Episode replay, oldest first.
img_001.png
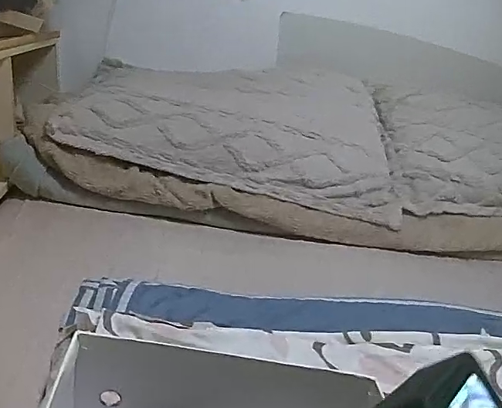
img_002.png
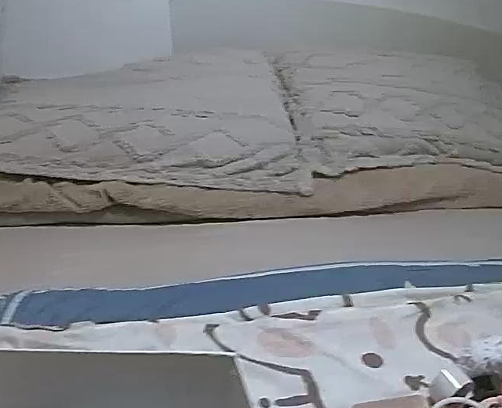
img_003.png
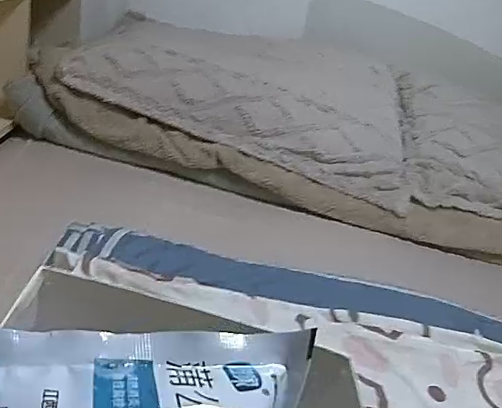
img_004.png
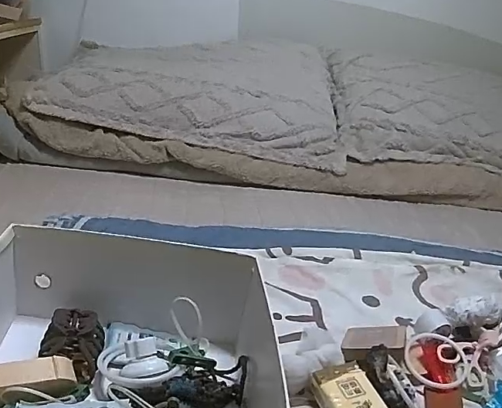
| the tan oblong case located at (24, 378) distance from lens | 13.3 in |
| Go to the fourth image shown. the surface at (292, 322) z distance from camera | 22.3 in |
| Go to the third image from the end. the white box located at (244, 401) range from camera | 12.3 in |
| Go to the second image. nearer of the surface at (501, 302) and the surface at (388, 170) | the surface at (501, 302) |
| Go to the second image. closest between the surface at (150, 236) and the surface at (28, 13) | the surface at (150, 236) |
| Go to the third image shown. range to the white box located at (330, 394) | 14.6 in |
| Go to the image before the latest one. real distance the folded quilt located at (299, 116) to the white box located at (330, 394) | 24.5 in |
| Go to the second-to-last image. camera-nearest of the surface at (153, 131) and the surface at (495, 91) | the surface at (153, 131) |
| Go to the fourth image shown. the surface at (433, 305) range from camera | 24.8 in |
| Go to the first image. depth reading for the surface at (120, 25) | 44.4 in |
